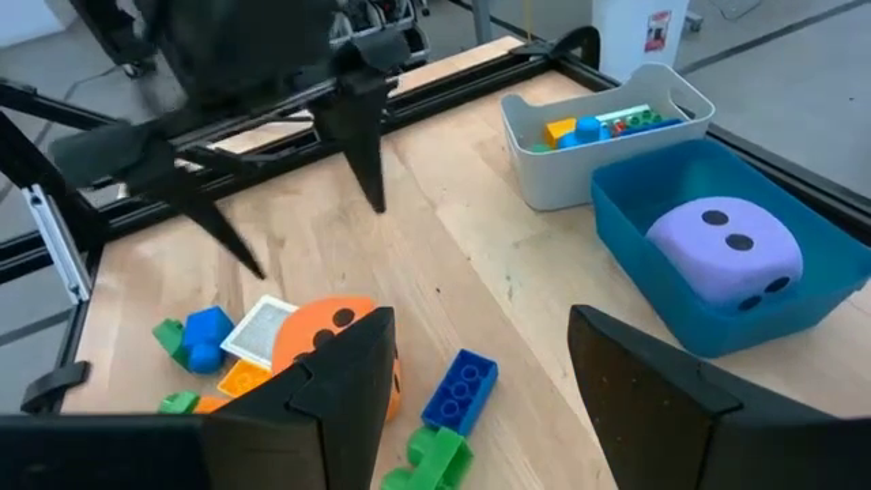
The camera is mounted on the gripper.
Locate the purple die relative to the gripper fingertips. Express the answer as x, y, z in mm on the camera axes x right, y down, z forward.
192, -21, 194
